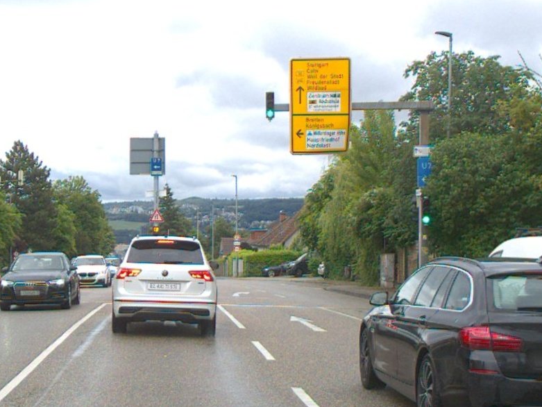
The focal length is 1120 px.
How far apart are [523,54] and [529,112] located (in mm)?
1813

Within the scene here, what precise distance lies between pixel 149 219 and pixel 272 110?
86.6ft

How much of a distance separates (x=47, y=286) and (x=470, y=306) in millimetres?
20036

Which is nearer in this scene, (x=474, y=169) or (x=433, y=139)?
(x=474, y=169)

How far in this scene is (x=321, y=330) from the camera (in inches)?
839

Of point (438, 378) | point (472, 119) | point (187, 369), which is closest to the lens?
point (438, 378)

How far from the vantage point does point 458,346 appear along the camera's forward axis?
344 inches

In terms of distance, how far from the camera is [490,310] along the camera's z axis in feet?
29.3

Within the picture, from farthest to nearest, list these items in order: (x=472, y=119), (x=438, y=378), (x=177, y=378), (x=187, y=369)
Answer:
(x=472, y=119) > (x=187, y=369) > (x=177, y=378) > (x=438, y=378)

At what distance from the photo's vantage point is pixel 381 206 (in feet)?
156

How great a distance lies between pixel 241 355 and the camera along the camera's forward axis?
53.2ft

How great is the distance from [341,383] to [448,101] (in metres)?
28.3

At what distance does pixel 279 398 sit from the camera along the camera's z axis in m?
11.5

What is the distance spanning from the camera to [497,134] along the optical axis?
3759 centimetres

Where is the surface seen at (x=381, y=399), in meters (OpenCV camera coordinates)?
(1.13, 1.92, 11.66)

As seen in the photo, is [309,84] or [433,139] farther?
[433,139]

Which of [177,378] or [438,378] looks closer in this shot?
[438,378]

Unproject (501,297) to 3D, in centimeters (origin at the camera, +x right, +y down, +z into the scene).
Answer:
(175, 69, 885)

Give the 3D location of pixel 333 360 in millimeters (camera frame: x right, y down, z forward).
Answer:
(865, 2093, 15778)

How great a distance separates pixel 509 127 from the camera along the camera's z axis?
41.9 meters

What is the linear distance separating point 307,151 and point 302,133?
599mm

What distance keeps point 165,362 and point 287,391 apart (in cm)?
300

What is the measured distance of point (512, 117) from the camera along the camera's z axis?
35.8m
